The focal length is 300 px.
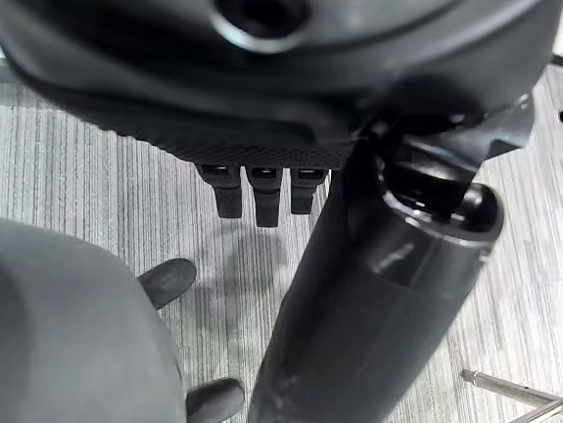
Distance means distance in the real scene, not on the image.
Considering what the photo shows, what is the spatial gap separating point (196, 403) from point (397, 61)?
63.1 cm

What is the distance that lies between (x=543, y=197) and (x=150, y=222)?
3.744 ft

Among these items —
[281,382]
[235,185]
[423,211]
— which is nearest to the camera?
[423,211]

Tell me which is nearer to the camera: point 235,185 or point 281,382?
point 281,382

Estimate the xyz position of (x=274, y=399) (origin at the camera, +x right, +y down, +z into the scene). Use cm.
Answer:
(-0.2, 5.9, 9.2)

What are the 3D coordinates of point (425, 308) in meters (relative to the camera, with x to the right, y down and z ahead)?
(0.030, 0.020, 0.060)

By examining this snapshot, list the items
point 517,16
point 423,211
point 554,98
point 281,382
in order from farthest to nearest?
1. point 554,98
2. point 281,382
3. point 423,211
4. point 517,16

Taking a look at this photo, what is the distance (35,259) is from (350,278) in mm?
184

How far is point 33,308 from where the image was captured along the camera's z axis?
0.491 feet

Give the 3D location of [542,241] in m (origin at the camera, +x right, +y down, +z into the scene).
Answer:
(0.816, 0.093, 0.875)

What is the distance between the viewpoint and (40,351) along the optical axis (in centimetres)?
14.1

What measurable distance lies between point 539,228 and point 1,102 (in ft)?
4.49

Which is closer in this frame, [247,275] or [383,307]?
[383,307]

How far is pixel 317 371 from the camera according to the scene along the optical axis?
0.255 feet

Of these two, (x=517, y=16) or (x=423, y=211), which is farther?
(x=423, y=211)

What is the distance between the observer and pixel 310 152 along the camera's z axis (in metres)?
0.07

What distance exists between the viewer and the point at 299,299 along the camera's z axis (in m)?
0.08

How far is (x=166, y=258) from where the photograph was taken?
1.933 feet

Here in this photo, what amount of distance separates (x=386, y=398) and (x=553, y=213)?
1.19 meters

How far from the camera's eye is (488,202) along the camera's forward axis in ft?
0.19

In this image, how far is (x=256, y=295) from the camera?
626 mm

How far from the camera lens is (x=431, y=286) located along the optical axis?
0.06 metres

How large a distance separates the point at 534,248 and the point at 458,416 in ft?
1.79
